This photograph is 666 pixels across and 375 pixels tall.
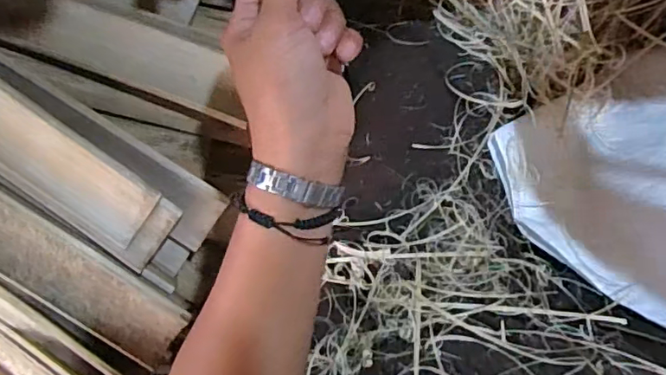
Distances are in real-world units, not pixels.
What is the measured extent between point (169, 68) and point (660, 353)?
0.457 metres

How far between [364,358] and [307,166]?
0.538ft

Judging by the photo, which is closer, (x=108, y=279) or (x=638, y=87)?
(x=108, y=279)

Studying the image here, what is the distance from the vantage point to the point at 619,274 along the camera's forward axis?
0.462 meters

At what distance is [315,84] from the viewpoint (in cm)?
29.4

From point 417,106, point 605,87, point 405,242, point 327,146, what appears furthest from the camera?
point 605,87

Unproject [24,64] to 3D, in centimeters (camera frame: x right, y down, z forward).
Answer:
(-27.9, -11.1, 46.0)

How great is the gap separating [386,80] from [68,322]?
0.367 meters

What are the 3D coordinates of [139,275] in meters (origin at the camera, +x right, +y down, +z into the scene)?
(-0.176, 0.080, 0.474)

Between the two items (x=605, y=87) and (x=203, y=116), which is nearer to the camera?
(x=203, y=116)

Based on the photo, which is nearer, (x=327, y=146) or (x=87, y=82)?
(x=327, y=146)

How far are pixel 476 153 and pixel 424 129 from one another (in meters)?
0.048

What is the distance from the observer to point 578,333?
0.383 m

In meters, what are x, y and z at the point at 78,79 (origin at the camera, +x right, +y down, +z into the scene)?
(-0.246, -0.105, 0.499)

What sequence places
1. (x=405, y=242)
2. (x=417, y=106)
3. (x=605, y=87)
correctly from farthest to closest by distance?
1. (x=605, y=87)
2. (x=417, y=106)
3. (x=405, y=242)

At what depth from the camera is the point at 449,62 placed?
1.661 feet

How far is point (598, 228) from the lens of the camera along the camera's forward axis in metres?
0.491

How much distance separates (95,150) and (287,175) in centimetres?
22.3

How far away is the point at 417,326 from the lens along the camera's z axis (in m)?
0.393

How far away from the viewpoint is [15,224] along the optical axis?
446 millimetres

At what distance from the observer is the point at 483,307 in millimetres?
407

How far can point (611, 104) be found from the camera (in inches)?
24.05

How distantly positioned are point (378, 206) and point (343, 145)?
0.157 metres
